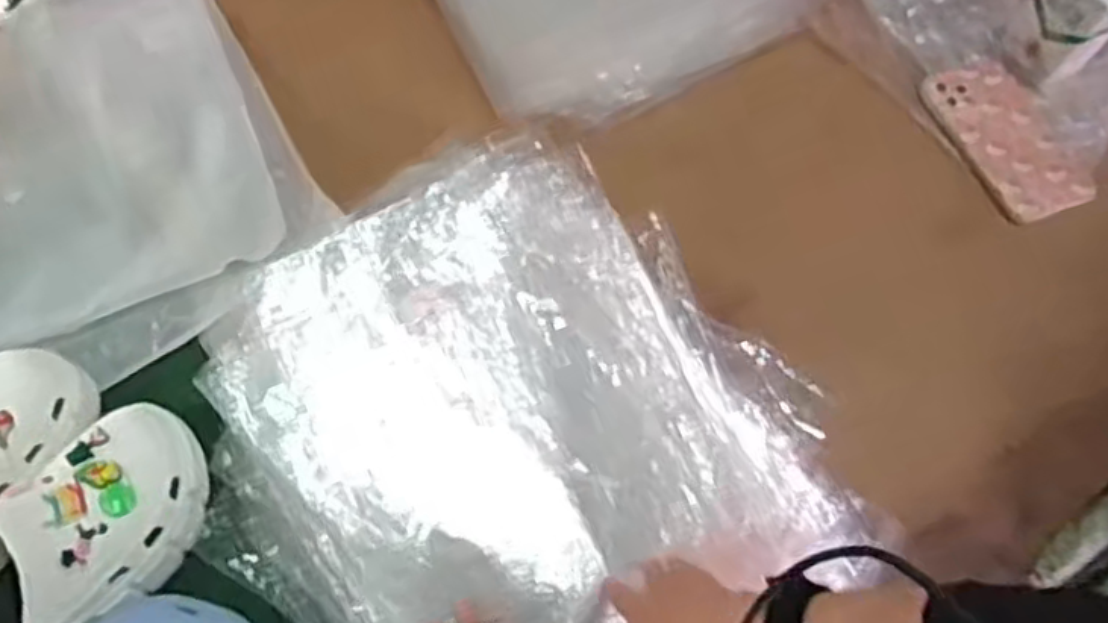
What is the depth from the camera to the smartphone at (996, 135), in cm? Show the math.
Edges: (953, 69), (1065, 213)
True span across the line of sight ≈ 16.4 cm
Span in pixels = √((1065 - 953)² + (213 - 69)²) = 182 px
Focal length ≈ 930 px
Depth = focal length · true span / span in pixels = 930 · 16.4 / 182 = 83.8 cm
